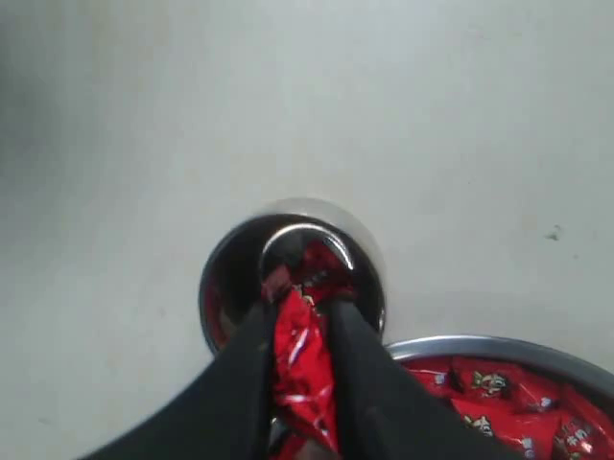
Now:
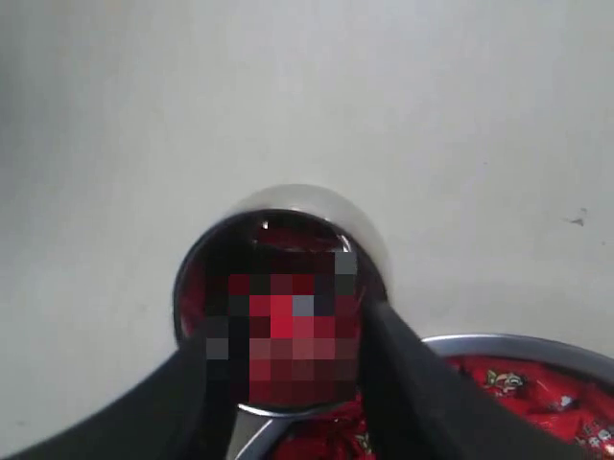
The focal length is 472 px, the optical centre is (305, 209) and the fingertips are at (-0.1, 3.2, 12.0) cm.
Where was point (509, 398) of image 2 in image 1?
[494, 398]
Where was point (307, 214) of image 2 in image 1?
[313, 218]
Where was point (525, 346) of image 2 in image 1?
[506, 347]
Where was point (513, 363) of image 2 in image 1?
[497, 364]
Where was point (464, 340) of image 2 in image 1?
[451, 341]
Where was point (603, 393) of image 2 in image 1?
[580, 395]
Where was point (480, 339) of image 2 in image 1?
[465, 340]
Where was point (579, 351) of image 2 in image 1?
[554, 352]
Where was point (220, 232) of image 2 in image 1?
[238, 235]
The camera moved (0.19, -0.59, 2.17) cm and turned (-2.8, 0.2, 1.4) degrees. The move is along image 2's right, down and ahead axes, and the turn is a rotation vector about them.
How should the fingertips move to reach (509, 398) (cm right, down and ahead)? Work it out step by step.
Same point in image 1: (494, 398)
Lens distortion: small
Corrected for the turn = (494, 398) rotated by (2.8, -0.2, -1.4) degrees = (493, 367)
Parallax in y = 367 - 398 = -31 px
Pixels from centre = 367 - 209 = 158 px
Depth = (focal length * move down - pixels from centre * move ahead) / parallax = (472 * (-0.59) - 158 * 2.17) / (-31) = (-278.48 - 342.86) / (-31) = -621.34 / (-31) = 20.0 cm
Right of the camera = (x - centre x) * depth / focal length = (509 - 305) * 20.0 / 472 = 8.6 cm
Down from the camera = (y - centre y) * depth / focal length = (398 - 209) * 20.0 / 472 = 8.0 cm
Offset = (right, down, depth) - fingertips = (8.6, 8.0, 20.0) - (-0.1, 3.2, 12.0) = (8.7, 4.8, 8.0) cm
Between the fingers? no
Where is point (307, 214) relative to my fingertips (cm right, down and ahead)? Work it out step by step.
Same point in image 1: (313, 218)
Lens distortion: small
Corrected for the turn = (313, 218) rotated by (2.8, -0.2, -1.4) degrees = (311, 195)
Parallax in y = 195 - 214 = -19 px
Pixels from centre = 195 - 209 = -14 px
Depth = (focal length * move down - pixels from centre * move ahead) / parallax = (472 * (-0.59) - (-14) * 2.17) / (-19) = (-278.48 - (-30.38)) / (-19) = -248.1 / (-19) = 13.1 cm
Right of the camera = (x - centre x) * depth / focal length = (307 - 305) * 13.1 / 472 = 0.1 cm
Down from the camera = (y - centre y) * depth / focal length = (214 - 209) * 13.1 / 472 = 0.1 cm
Offset = (right, down, depth) - fingertips = (0.1, 0.1, 13.1) - (-0.1, 3.2, 12.0) = (0.2, -3.1, 1.1) cm
Between the fingers? no
